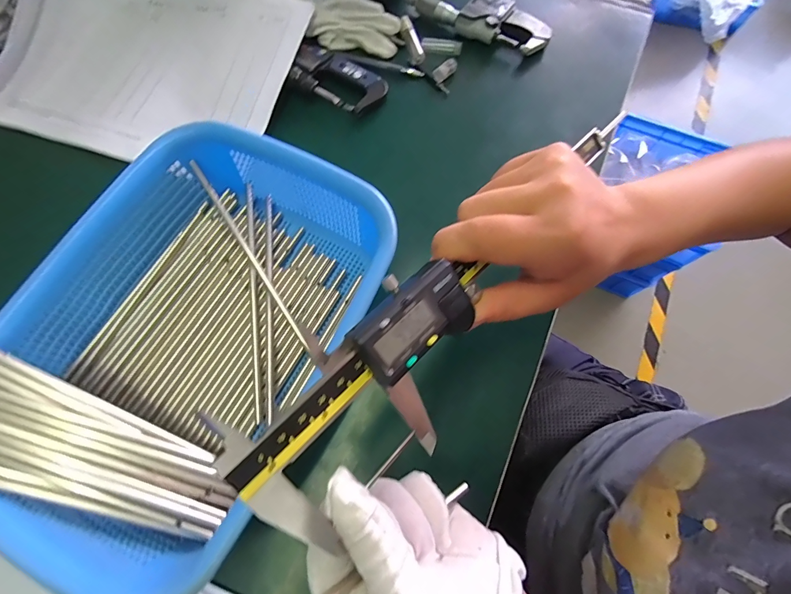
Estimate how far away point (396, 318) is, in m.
0.190
